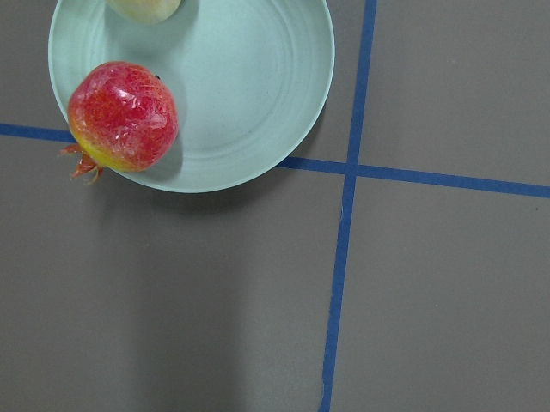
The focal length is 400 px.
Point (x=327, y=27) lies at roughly 32.5 centimetres from the camera.
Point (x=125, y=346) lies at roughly 34.7 centimetres from the camera.
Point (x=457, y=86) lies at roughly 35.2 centimetres from the camera.
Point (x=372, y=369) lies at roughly 34.9 centimetres from the camera.
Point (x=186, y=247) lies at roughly 34.8 centimetres from the camera.
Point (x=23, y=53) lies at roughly 34.8 centimetres from the camera.
